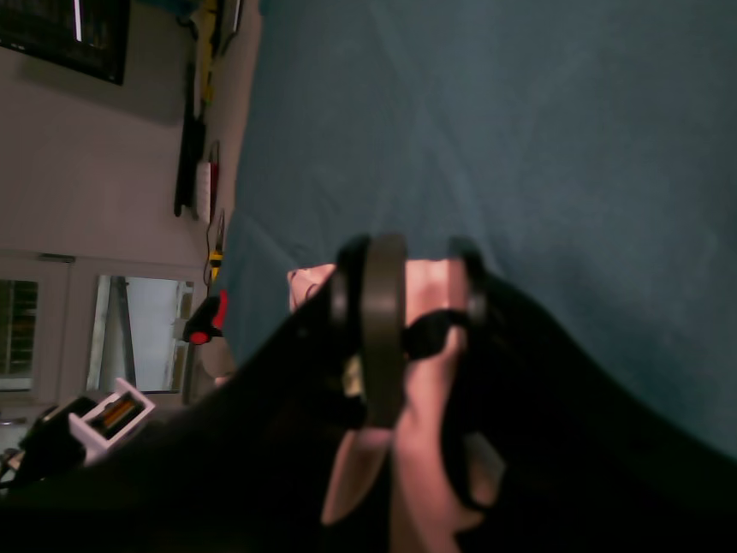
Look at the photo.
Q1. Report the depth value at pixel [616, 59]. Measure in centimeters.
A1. The camera is 13.4 centimeters from pixel [616, 59].

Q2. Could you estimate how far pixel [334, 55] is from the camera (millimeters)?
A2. Roughly 348 millimeters from the viewpoint.

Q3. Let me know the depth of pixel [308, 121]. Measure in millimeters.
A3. Pixel [308, 121] sits about 388 millimeters away.

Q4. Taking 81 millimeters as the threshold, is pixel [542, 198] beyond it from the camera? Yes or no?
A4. yes

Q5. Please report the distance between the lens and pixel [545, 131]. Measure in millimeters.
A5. 158 millimeters, roughly.

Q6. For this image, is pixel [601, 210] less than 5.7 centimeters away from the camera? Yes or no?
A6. no

